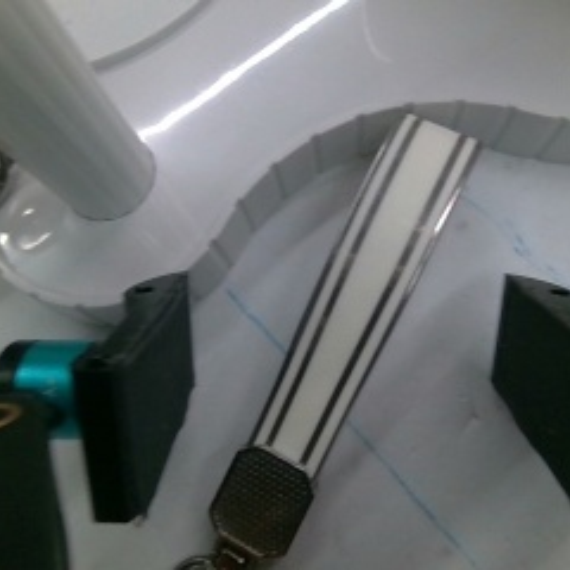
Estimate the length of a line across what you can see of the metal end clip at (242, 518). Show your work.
Physical size ≈ 1.5 cm
Edge pixels: (213, 503), (288, 543)
Size in the image = sqrt((288 - 213)^2 + (543 - 503)^2) = 85 px
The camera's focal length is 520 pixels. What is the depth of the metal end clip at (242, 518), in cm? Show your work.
Distance from the camera = focal length * physical size / size in the image = 520 * 1.5 / 85 = 9.2 cm
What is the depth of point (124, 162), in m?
0.096
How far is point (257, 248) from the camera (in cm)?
11.5
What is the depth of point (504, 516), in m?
0.099
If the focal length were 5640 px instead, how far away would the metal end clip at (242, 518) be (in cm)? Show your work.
Distance from the camera = focal length * physical size / size in the image = 5640 * 1.5 / 85 = 99.5 cm
